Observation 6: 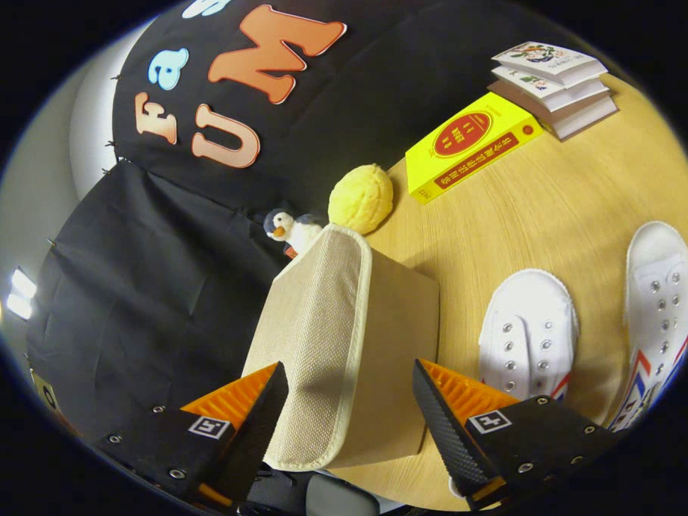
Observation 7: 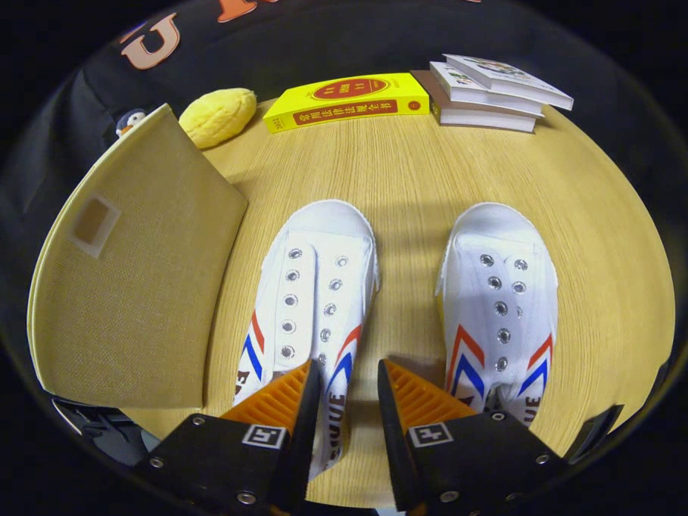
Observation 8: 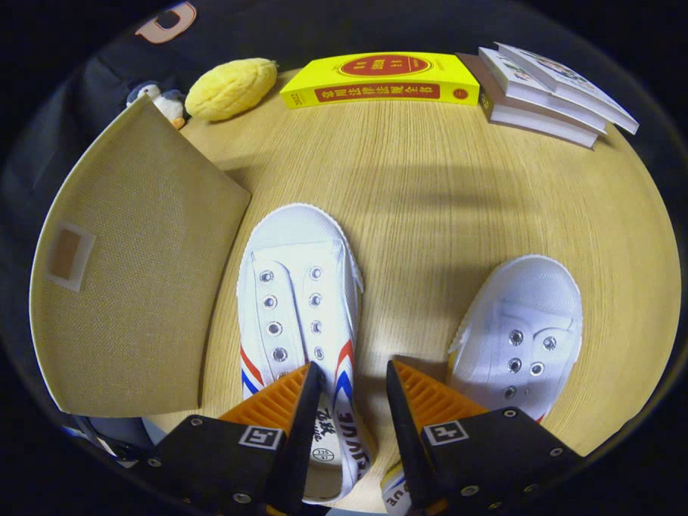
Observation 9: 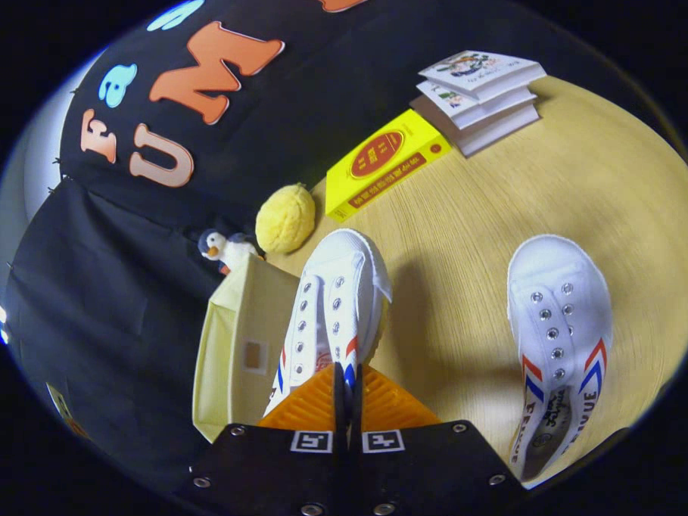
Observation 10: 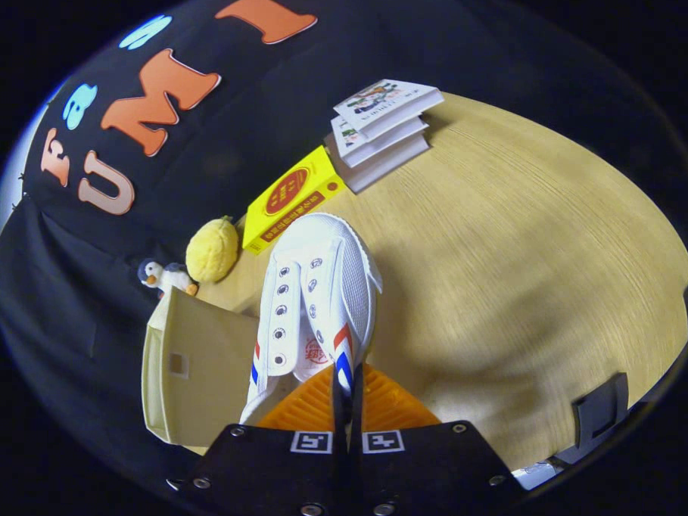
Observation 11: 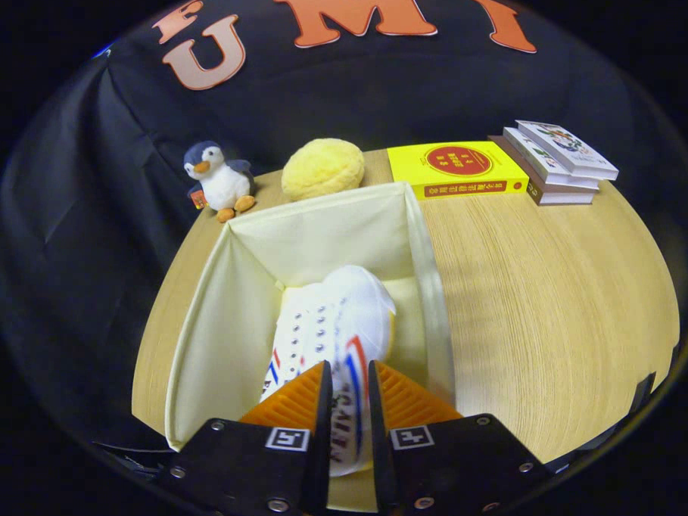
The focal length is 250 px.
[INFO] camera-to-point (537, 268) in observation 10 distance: 17.9 centimeters.
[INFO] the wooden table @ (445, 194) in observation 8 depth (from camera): 19.1 centimeters.
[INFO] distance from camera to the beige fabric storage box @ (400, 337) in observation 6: 21.9 centimeters.
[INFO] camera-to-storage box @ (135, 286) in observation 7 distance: 12.6 centimeters.
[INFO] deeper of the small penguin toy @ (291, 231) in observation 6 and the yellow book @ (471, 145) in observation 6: The small penguin toy.
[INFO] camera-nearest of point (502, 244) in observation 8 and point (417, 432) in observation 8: Point (417, 432) in observation 8.
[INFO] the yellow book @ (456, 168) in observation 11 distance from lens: 41.0 centimeters.
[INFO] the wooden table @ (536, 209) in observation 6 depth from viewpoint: 21.9 centimeters.
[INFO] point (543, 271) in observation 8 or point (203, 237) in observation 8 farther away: Point (203, 237) in observation 8.
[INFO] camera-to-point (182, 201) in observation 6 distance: 105.3 centimeters.
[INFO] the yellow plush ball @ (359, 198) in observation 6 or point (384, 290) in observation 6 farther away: The yellow plush ball @ (359, 198) in observation 6.
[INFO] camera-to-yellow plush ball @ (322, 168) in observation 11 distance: 40.6 centimeters.
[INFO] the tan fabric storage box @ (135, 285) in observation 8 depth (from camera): 12.4 centimeters.
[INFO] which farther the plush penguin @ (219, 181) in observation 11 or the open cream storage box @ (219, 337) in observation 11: The plush penguin.
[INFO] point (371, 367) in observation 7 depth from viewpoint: 15.9 centimeters.
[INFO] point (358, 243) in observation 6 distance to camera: 23.7 centimeters.
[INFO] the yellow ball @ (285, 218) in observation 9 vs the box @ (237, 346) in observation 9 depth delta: 30.5 centimeters.
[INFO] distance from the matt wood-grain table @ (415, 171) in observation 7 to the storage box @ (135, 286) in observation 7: 28.4 centimeters.
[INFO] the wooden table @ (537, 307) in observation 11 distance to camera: 24.5 centimeters.
